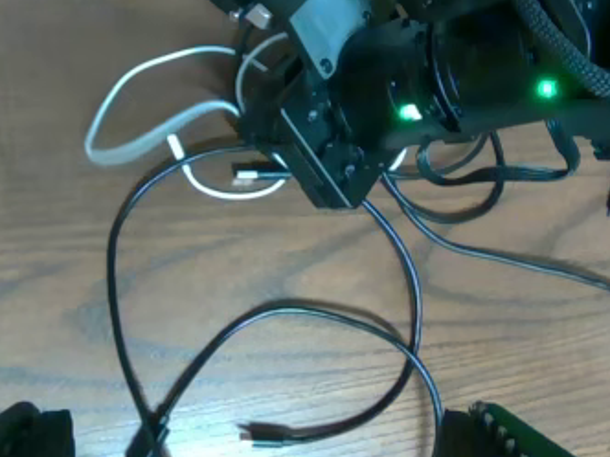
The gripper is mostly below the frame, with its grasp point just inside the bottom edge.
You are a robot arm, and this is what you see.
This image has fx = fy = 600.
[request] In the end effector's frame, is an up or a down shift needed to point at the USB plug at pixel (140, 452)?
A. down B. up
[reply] A.
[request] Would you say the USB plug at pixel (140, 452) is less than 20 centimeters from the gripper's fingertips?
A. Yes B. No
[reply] B.
